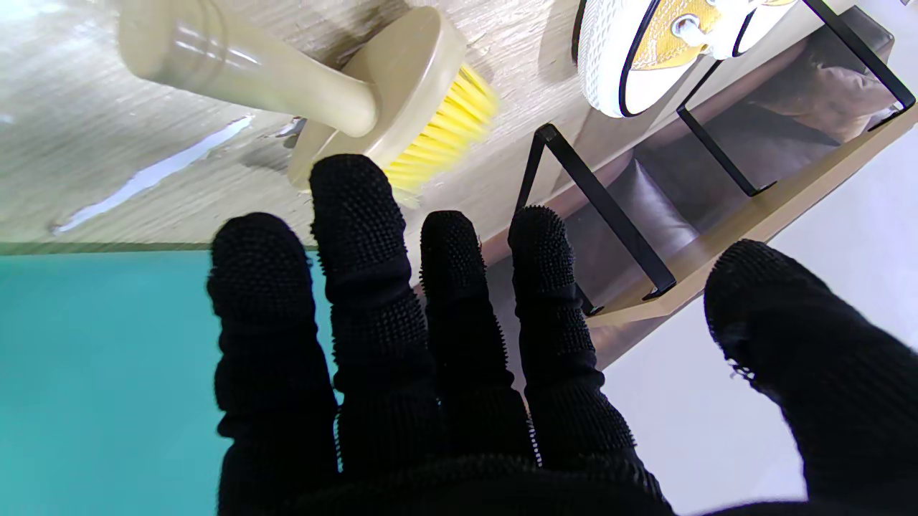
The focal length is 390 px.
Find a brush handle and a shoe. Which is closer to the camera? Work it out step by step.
Brush handle: at (192, 49), depth ≈ 8.1 cm
Shoe: at (642, 38), depth ≈ 17.7 cm
Comparison: 8.1 < 17.7
Closer: brush handle
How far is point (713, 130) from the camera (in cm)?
54.9
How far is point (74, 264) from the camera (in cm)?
13.4
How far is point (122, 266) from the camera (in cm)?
14.7
